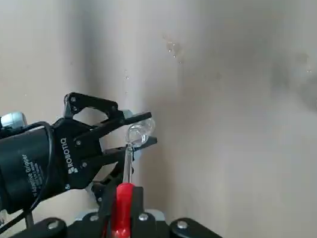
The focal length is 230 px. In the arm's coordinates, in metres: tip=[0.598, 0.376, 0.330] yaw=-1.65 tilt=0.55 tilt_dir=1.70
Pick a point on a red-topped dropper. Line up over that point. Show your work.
Red-topped dropper: at (122, 214)
Going straight down, the gripper lands at: (225, 111)
Gap right in the image ≈ 0.013 m, ignoring height (the point only appears left of the landing spot because of the viewpoint)
Gap up in the image ≈ 0.004 m
Image right, in the arm's axes = (cos(yaw), sin(yaw)) = (cos(-1.65), sin(-1.65)) = (-0.079, -0.997)
Image up, in the arm's axes = (-sin(yaw), cos(yaw)) = (0.997, -0.079)
Move = gap right × image right + gap up × image up = 0.013 × (-0.079, -0.997) + 0.004 × (0.997, -0.079) = (0.003, -0.013) m
New position = tip + move = (0.598, 0.376) + (0.003, -0.013) = (0.601, 0.363) m
Distance to move = √(0.003² + (-0.013)²) = 0.013 m
Lined up before the move (within 0.02 m)? 0.013 < 0.02, so yes
